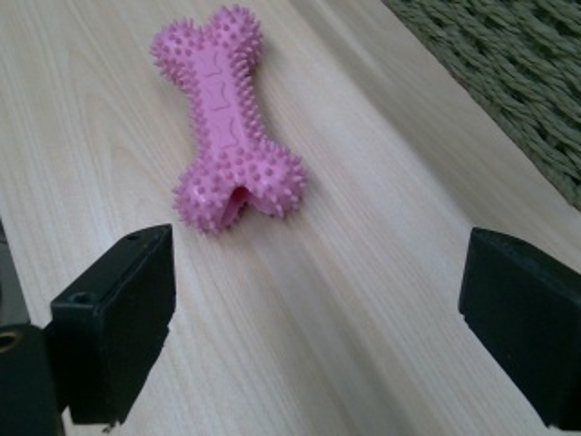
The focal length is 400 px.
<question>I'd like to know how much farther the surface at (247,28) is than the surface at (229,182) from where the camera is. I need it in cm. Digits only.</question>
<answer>3.2</answer>
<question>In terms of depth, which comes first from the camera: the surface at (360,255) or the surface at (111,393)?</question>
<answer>surface at (111,393)</answer>
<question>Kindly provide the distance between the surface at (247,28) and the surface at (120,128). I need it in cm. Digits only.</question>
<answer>8.7</answer>
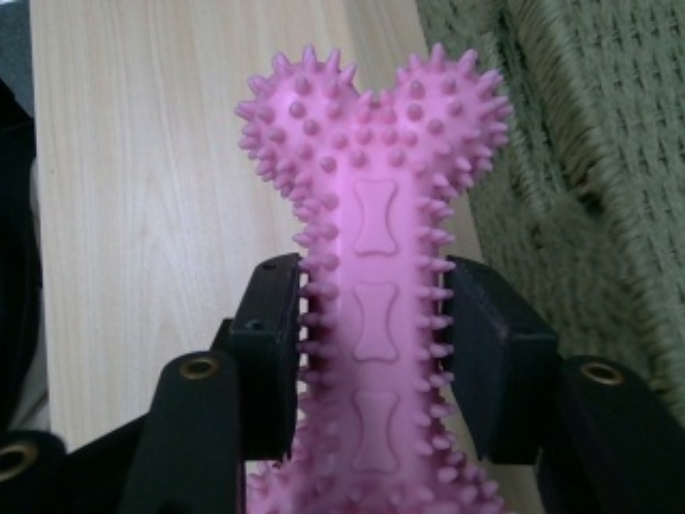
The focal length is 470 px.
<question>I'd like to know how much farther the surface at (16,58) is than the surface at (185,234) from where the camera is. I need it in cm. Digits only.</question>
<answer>86.9</answer>
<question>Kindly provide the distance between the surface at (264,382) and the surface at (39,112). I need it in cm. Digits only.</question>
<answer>29.8</answer>
